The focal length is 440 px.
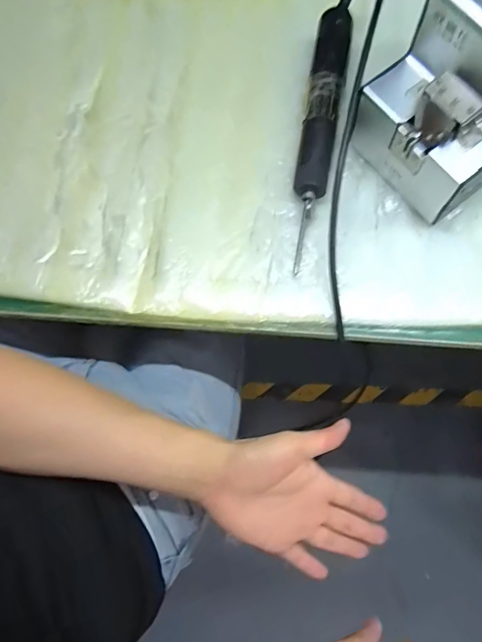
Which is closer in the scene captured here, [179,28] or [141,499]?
[141,499]

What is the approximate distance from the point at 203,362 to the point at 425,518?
85.8cm

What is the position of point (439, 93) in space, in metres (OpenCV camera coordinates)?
(0.163, -0.186, 0.341)

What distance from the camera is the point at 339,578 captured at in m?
1.202

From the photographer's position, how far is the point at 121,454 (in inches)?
13.49

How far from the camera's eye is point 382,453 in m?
1.128

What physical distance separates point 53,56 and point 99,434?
1.420 feet

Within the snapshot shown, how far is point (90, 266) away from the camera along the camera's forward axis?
1.434 ft

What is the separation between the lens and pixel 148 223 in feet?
1.450

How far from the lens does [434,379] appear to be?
3.691 feet

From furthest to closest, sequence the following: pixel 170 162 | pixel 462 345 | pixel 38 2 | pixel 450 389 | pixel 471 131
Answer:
1. pixel 450 389
2. pixel 38 2
3. pixel 170 162
4. pixel 462 345
5. pixel 471 131

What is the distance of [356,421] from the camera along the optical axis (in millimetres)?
1152

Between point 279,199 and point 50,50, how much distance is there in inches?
12.76

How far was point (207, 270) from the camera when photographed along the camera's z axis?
427 millimetres

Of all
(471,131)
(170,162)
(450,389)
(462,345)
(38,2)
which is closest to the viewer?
(471,131)

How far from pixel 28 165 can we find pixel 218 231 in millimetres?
217

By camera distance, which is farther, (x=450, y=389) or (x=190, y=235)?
(x=450, y=389)

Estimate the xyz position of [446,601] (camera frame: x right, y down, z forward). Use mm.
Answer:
(543, 728, 1108)

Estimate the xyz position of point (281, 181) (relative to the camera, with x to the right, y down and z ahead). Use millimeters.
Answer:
(44, -144, 444)

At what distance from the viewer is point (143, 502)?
42.8 cm

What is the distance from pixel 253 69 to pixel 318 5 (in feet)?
0.291

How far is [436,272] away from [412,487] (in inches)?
34.14

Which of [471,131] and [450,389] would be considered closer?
[471,131]
